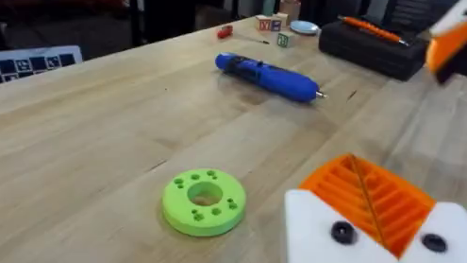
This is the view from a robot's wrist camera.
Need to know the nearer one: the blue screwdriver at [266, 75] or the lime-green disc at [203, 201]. lime-green disc
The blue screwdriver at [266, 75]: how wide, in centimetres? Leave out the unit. 4.6
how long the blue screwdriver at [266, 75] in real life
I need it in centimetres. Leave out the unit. 21.6
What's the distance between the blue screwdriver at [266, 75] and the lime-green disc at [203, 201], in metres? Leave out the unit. 0.308
